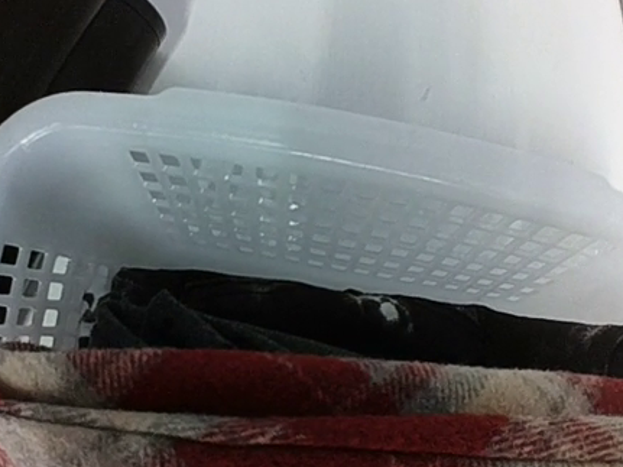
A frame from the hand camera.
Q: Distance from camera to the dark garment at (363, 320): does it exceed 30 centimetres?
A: No
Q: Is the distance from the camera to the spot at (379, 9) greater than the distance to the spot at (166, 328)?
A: Yes
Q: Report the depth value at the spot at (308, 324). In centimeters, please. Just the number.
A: 20.0
